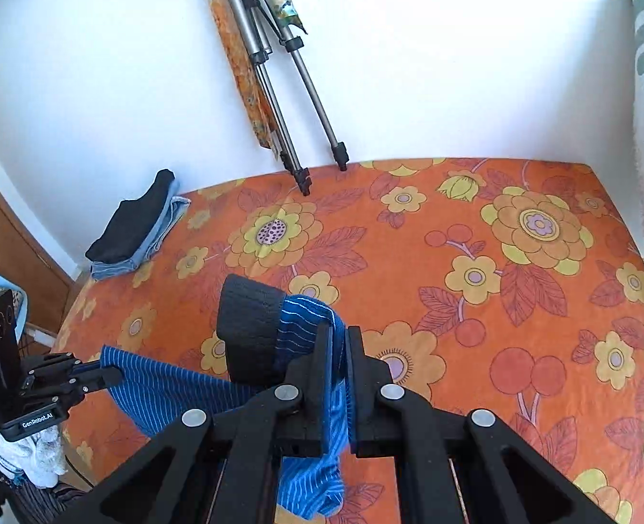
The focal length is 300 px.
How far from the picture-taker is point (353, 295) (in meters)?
0.344

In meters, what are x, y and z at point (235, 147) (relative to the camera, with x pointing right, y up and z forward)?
(-0.184, 0.238, 0.569)

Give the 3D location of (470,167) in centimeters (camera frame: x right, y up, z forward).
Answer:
(25.1, 16.1, 44.0)

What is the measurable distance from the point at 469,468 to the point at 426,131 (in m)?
0.501

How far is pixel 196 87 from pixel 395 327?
1.789ft

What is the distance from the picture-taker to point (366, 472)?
0.696 ft

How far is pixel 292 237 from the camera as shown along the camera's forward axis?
446 millimetres

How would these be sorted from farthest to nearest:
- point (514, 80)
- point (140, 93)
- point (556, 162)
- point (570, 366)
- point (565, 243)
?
point (140, 93)
point (556, 162)
point (514, 80)
point (565, 243)
point (570, 366)

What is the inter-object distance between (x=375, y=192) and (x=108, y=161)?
75.4 centimetres

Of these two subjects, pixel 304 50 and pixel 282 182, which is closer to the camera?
pixel 304 50

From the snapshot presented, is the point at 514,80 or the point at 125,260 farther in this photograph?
the point at 125,260

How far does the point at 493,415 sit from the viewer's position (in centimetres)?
6.3

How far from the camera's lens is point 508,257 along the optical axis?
0.310 metres

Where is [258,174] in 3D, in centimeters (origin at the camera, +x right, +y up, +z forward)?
(-13.9, 19.0, 61.6)

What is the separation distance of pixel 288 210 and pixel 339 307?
221 mm

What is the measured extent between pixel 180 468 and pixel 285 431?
0.098 feet

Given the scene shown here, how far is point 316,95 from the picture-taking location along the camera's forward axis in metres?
0.423

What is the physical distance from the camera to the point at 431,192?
0.426 m

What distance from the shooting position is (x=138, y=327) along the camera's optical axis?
42.3cm

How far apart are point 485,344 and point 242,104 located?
541 millimetres

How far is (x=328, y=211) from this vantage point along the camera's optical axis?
1.517ft

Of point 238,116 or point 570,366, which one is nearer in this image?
point 570,366

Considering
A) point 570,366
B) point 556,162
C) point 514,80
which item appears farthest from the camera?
point 556,162
